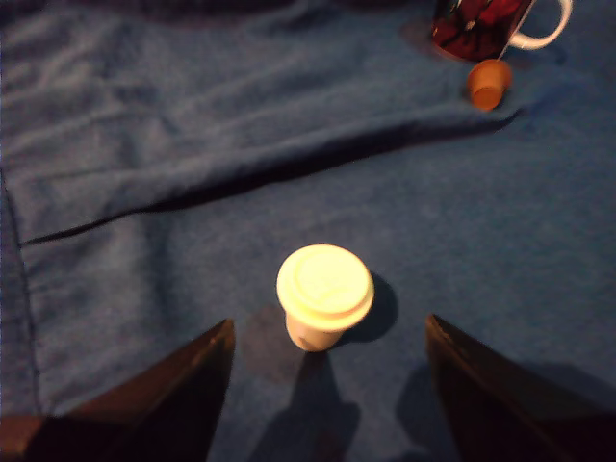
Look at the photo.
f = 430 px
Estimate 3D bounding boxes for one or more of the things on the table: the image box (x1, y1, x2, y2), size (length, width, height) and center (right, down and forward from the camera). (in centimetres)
white paper cup: [276, 244, 374, 351]; [3.3, 3.3, 3.8]; [0.4, 3.1, 17.0] cm

